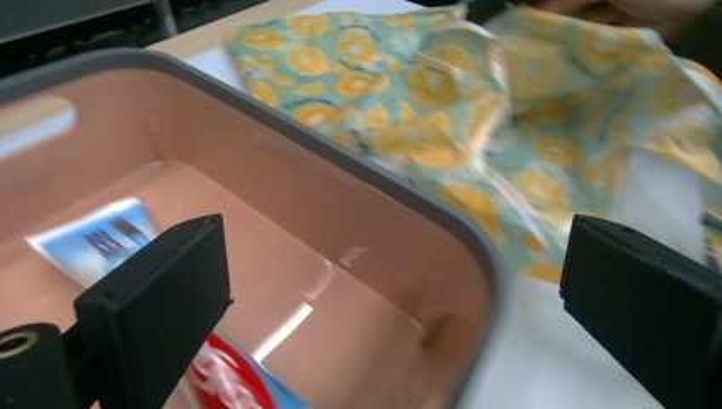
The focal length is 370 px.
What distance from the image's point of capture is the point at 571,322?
0.220 metres

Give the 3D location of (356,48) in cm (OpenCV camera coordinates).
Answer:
(-0.3, -18.1, 42.9)

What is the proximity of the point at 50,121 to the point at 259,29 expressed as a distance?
0.855 feet

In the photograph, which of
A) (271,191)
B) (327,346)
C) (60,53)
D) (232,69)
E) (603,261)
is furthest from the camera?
(60,53)

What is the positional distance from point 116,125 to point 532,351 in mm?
293

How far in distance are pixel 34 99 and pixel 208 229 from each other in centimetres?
20.2

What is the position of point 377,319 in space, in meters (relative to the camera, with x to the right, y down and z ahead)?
(0.010, 0.067, 0.213)

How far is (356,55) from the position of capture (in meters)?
0.421

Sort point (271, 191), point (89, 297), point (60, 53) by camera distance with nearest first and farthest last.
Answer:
point (89, 297) → point (271, 191) → point (60, 53)

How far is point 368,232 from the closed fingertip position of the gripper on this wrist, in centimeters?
8.7

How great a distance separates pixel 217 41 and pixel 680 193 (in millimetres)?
503

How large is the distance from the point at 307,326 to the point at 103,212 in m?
0.143

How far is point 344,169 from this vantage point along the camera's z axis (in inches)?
7.26

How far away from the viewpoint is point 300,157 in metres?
0.200

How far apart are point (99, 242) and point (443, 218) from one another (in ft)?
0.592

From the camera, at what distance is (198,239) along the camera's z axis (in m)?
0.076

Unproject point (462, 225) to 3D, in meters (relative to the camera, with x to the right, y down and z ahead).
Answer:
(0.044, 0.009, 0.158)

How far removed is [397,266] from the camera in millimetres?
200

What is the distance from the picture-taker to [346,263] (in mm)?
226

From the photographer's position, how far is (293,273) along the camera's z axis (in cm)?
22.8

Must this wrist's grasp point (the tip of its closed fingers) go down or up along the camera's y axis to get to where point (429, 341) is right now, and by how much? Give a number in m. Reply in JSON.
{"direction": "down", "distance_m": 0.066}

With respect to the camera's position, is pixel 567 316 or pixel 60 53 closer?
pixel 567 316

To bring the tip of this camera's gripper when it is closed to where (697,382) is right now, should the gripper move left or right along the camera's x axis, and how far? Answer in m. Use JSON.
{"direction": "right", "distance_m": 0.045}

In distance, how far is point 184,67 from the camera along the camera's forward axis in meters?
0.220

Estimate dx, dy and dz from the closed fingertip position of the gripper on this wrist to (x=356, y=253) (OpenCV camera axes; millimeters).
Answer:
(-12, 22, 102)

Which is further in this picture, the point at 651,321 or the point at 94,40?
the point at 94,40

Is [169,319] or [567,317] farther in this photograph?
[567,317]
